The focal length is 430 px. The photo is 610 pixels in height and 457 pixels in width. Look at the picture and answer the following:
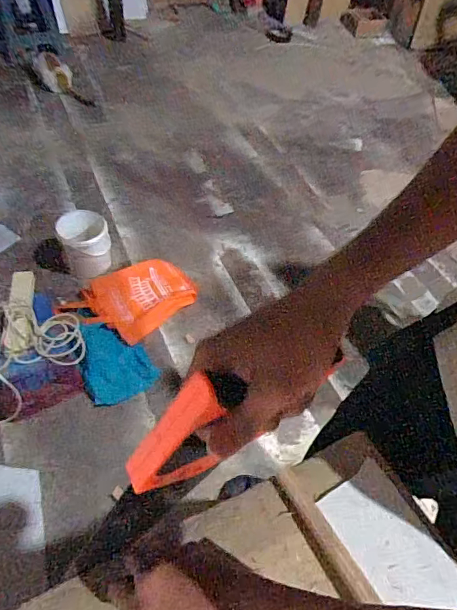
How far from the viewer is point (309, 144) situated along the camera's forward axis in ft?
7.45

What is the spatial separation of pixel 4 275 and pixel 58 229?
325mm

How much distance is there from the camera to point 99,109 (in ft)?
7.04

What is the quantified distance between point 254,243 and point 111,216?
61.3 cm

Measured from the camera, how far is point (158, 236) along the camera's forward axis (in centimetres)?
176.5

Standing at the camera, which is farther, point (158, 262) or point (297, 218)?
point (297, 218)

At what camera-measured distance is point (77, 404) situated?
4.297ft

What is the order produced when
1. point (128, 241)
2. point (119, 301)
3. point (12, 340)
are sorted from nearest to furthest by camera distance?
point (12, 340) < point (119, 301) < point (128, 241)

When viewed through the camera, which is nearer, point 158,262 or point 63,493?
point 63,493

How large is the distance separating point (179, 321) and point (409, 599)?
1.18 m

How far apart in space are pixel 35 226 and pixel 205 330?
2.661ft

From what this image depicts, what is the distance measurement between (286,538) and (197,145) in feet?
6.48

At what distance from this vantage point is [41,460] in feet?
4.00

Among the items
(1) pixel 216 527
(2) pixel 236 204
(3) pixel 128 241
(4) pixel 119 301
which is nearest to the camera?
(1) pixel 216 527

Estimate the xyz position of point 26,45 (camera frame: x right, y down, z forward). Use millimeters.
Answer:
(-934, -1201, 1985)

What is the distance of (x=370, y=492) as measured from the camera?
0.52m

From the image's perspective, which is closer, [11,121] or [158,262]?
[158,262]

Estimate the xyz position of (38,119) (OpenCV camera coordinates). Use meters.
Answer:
(-0.892, -0.873, 2.016)

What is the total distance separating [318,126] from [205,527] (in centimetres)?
232.5

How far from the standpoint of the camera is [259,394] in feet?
0.87

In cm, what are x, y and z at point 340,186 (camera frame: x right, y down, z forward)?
(56.5, -59.8, 215.8)

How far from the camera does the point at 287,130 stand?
245.5 centimetres

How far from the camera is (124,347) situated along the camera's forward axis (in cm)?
142.7
